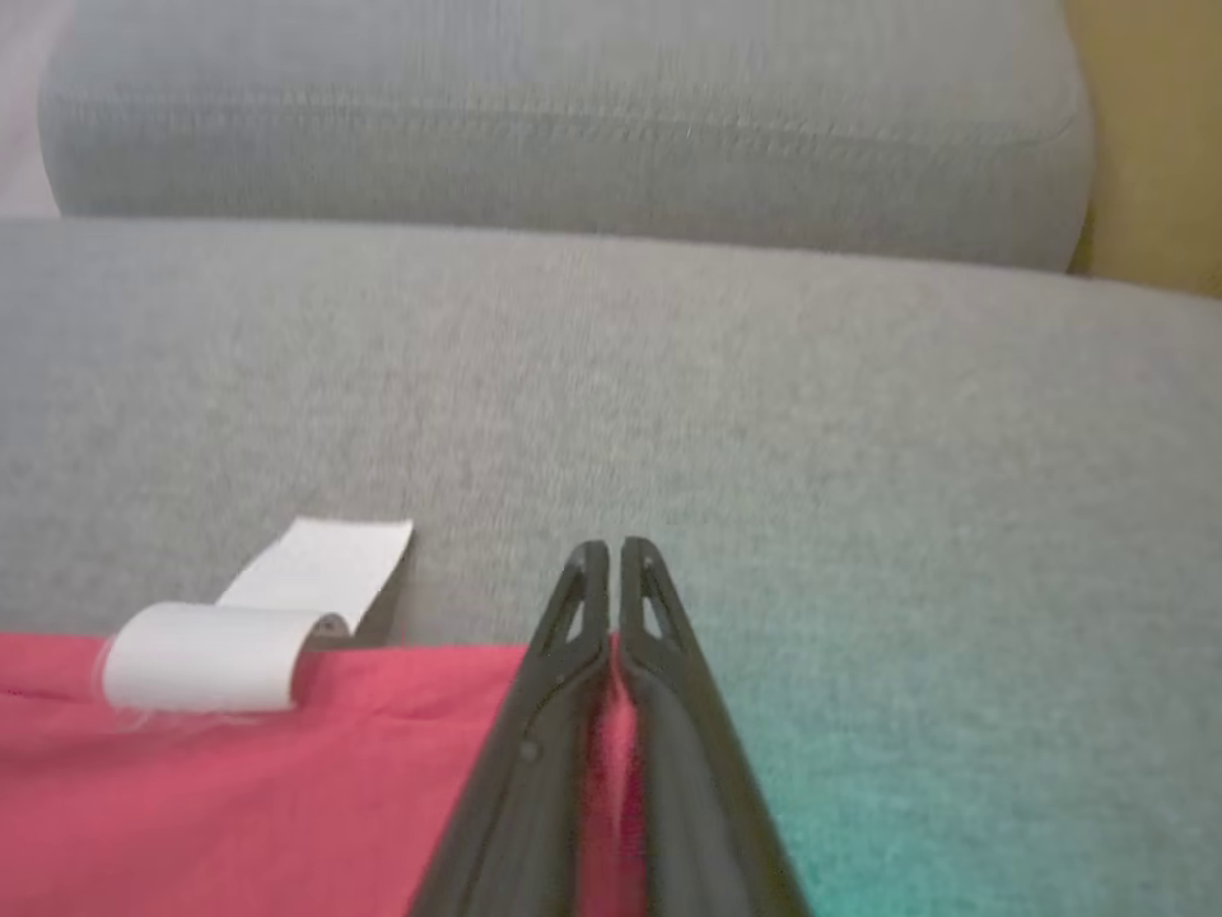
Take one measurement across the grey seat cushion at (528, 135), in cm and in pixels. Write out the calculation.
True span ≈ 50.5 cm
Endpoints: (41, 135), (1090, 135)
Span in the image = 1090 - 41 = 1049 px
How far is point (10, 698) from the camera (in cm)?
10.8
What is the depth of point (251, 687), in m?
0.102
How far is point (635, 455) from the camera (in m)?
0.143
